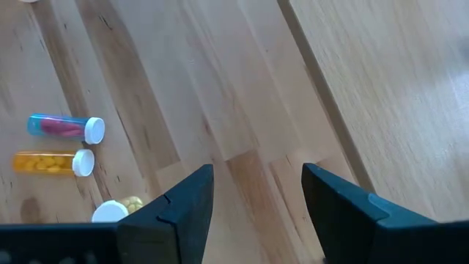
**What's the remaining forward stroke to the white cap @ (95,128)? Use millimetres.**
Around 125 millimetres forward.

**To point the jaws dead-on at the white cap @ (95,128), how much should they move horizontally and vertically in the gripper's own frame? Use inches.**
The gripper should go 6.0 inches left and 0.9 inches down.

